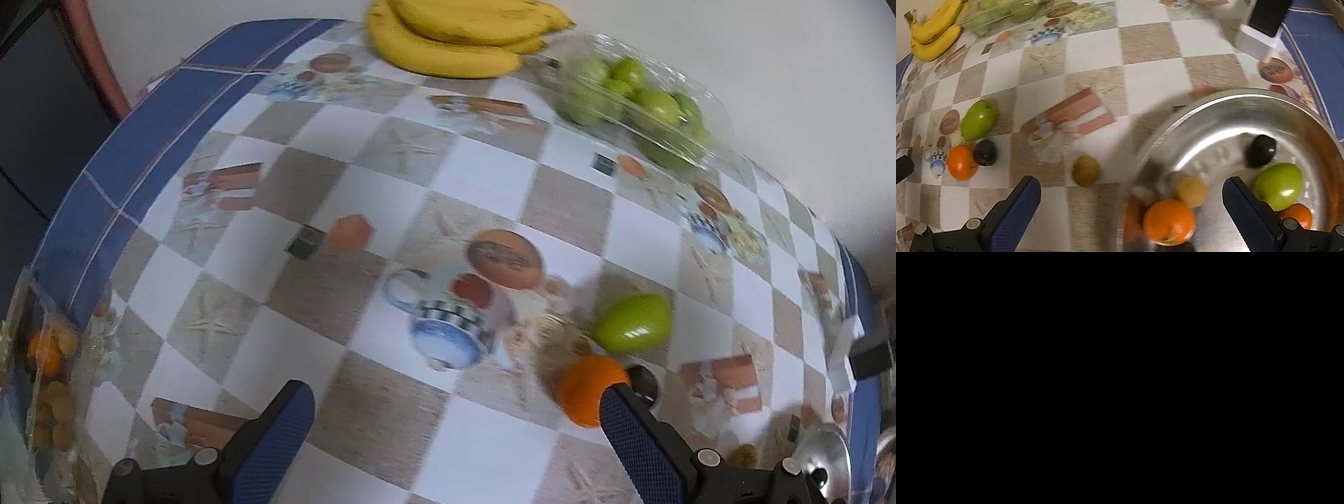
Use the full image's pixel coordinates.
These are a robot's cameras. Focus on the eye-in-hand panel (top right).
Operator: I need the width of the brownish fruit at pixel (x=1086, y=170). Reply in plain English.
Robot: Somewhere near 1 in.
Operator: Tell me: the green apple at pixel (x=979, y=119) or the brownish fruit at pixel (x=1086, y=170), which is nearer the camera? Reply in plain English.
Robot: The brownish fruit is nearer the lens.
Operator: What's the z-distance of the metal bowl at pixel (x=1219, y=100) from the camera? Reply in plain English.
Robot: It's 7 in away.
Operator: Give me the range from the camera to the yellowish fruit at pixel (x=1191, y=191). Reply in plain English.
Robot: Roughly 6 in.
